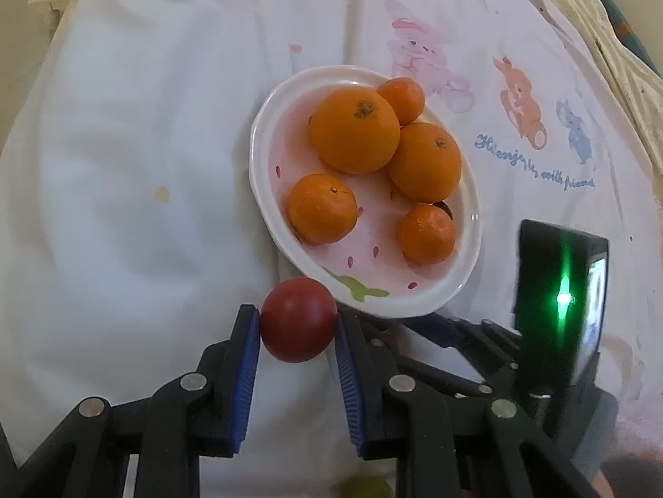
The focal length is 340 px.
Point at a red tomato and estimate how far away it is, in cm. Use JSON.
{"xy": [298, 315], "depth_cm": 11.6}
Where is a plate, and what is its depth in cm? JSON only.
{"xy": [366, 272], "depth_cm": 23.4}
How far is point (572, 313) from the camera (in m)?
0.084
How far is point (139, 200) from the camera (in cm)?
17.9
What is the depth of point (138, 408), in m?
0.072
